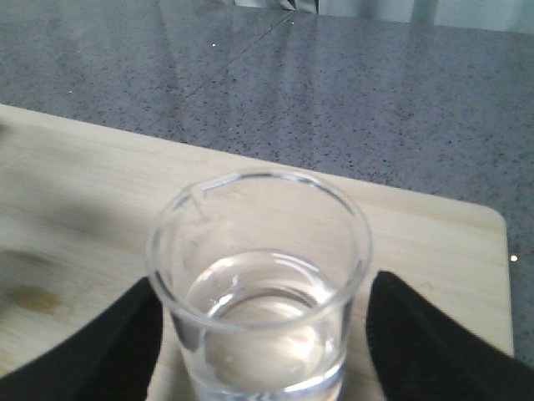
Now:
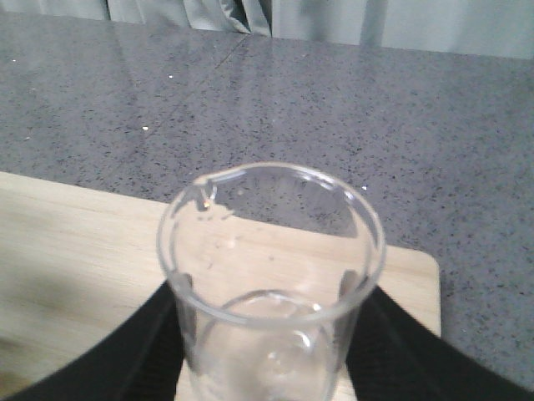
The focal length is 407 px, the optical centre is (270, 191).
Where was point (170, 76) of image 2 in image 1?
[213, 44]
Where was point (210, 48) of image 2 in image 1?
[254, 22]
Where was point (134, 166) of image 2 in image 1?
[174, 120]
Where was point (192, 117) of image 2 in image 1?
[233, 80]
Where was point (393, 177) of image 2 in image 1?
[449, 142]
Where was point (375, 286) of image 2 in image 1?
on the gripper
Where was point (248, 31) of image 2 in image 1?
[293, 8]
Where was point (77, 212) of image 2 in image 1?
[115, 151]
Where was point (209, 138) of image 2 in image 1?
[251, 99]
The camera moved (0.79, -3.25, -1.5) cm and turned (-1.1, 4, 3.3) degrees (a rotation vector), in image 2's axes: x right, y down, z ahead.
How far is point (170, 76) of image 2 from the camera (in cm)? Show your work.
In image 1: (213, 44)
Lens distortion: small
Without the rotation = (213, 44) rotated by (1.1, -4, -3.3) degrees = (174, 38)
Shift in y = 38 - 76 = -38 px
Pixels from centre = 38 - 191 = -153 px
Depth = (focal length * move down - pixels from centre * move ahead) / shift = (407 * (-3.25) - (-153) * (-1.5)) / (-38) = (-1322.75 - 229.5) / (-38) = -1552.25 / (-38) = 40.8 cm
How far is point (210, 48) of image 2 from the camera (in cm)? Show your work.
In image 1: (254, 22)
Lens distortion: small
Without the rotation = (254, 22) rotated by (1.1, -4, -3.3) degrees = (215, 14)
Shift in y = 14 - 48 = -34 px
Pixels from centre = 14 - 191 = -177 px
Depth = (focal length * move down - pixels from centre * move ahead) / shift = (407 * (-3.25) - (-177) * (-1.5)) / (-34) = (-1322.75 - 265.5) / (-34) = -1588.25 / (-34) = 46.7 cm
